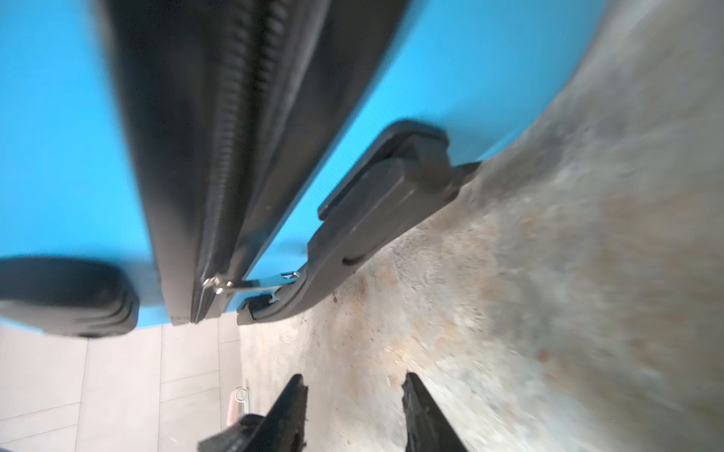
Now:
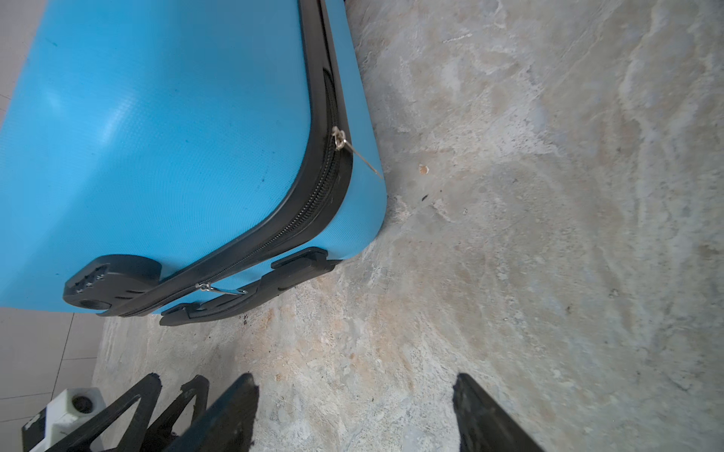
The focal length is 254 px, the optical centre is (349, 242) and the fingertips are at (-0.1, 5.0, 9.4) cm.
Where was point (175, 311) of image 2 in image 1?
[243, 308]
